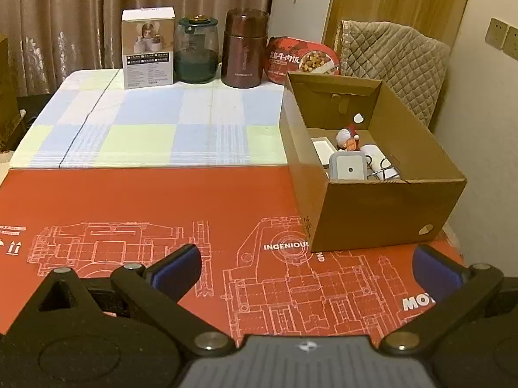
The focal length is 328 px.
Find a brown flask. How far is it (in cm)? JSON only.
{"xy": [246, 48], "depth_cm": 75.9}
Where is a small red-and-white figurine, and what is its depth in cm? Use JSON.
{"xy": [346, 139], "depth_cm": 63.2}
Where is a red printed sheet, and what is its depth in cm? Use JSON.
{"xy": [141, 214], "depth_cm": 44.1}
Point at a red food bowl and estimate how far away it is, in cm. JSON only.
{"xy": [303, 60], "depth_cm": 83.3}
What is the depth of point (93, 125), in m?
0.581
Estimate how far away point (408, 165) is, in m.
0.579
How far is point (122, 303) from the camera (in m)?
0.081
